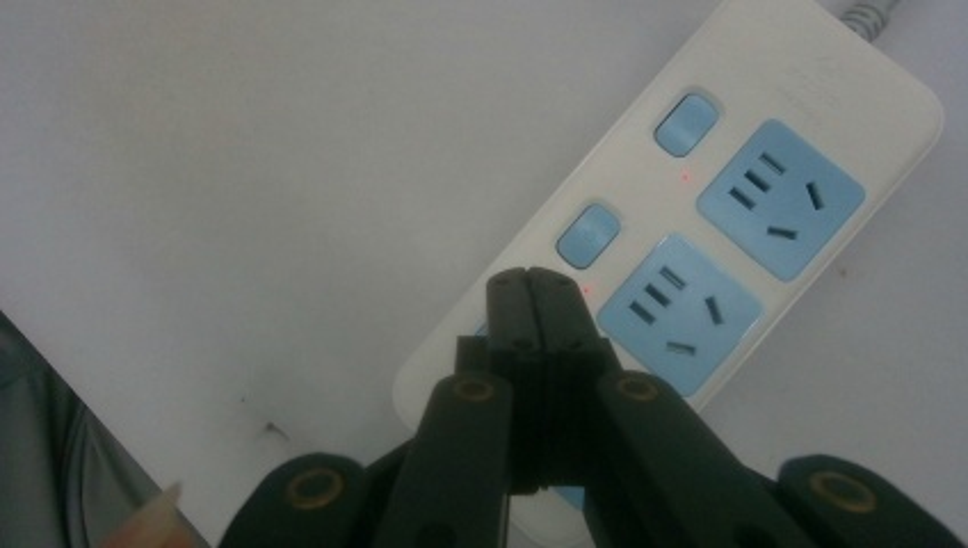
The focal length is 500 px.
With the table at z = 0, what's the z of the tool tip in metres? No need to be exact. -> Approx. 0.06 m
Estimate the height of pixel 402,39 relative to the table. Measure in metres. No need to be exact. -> Approx. 0.00 m
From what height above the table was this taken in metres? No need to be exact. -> Approx. 0.17 m
